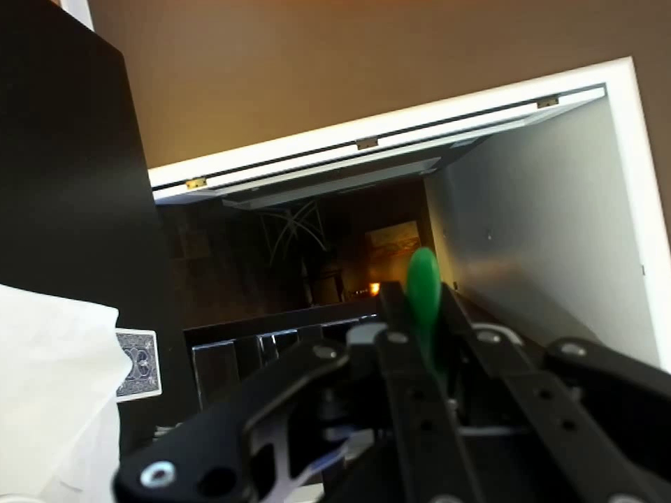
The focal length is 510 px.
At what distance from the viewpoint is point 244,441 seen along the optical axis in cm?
9.1

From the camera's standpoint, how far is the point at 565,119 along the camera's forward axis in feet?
8.31

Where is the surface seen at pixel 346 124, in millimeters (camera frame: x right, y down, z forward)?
(45, -547, 2213)

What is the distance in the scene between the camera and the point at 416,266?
0.15m

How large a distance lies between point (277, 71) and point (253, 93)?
0.14 metres

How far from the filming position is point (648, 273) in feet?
6.63

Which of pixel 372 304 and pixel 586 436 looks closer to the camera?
pixel 586 436

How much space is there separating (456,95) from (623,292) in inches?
44.94

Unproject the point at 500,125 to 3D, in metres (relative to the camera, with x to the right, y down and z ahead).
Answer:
(0.877, -0.674, 2.764)

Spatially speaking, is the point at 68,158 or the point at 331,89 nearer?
the point at 68,158

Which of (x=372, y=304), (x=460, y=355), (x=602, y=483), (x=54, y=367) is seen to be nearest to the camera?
(x=602, y=483)

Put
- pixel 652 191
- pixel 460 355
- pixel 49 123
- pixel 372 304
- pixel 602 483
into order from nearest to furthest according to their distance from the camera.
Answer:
pixel 602 483 → pixel 460 355 → pixel 49 123 → pixel 372 304 → pixel 652 191

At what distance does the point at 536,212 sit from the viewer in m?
3.16

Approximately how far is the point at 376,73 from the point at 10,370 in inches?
81.40

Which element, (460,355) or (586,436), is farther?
(460,355)

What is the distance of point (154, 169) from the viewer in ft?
7.59

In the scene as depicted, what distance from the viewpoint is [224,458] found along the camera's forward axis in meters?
0.09

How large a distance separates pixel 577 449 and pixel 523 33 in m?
2.33

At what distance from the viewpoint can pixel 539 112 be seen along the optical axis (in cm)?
244.4

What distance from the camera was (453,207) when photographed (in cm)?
509.2

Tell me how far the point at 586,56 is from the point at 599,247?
2.905 feet

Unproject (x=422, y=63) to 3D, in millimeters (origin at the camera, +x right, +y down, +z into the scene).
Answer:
(361, -783, 2152)

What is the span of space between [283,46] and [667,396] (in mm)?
2289
